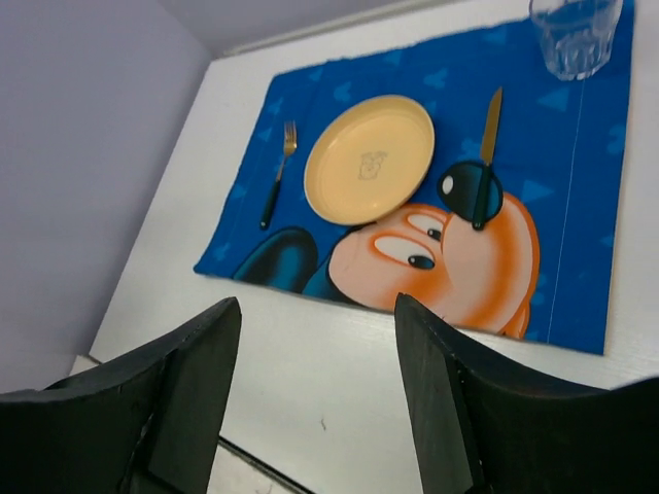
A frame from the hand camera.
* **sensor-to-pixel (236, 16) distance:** 83 centimetres
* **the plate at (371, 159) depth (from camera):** 57 centimetres
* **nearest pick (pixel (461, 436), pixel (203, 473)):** pixel (461, 436)
